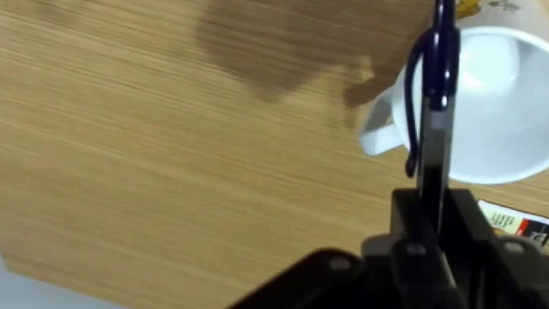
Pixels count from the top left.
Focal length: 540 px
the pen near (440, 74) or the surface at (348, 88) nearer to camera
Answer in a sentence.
Between the pen near (440, 74) and the surface at (348, 88), the one closer to the camera is the pen near (440, 74).

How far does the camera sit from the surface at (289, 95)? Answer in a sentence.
Seen from the camera, the surface at (289, 95) lies at a depth of 421 mm.

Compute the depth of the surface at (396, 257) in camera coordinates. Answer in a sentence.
The range from the camera to the surface at (396, 257) is 122 mm.

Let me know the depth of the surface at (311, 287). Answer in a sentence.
Looking through the camera, the surface at (311, 287) is about 110 mm away.

